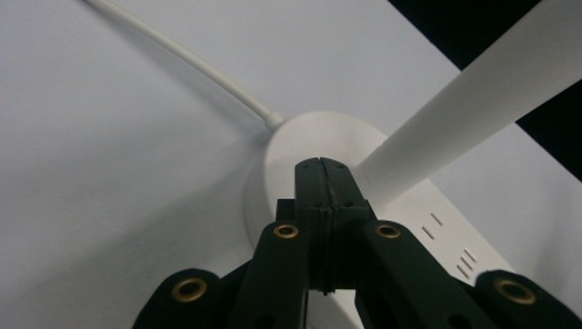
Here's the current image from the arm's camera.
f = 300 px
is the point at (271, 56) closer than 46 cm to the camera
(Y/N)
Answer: Y
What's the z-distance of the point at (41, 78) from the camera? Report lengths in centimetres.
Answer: 13.9
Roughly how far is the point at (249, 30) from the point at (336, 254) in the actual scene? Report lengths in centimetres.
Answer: 19.9
